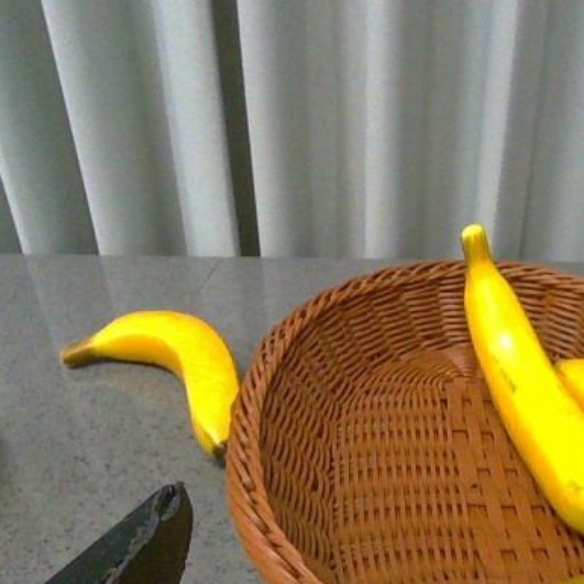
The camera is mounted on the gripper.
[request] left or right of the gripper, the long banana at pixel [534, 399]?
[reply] Should be right.
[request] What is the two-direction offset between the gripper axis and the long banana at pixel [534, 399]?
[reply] You'd move 8.0 cm right and 10.9 cm down.
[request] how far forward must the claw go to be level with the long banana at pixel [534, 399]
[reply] 19.3 cm ahead.
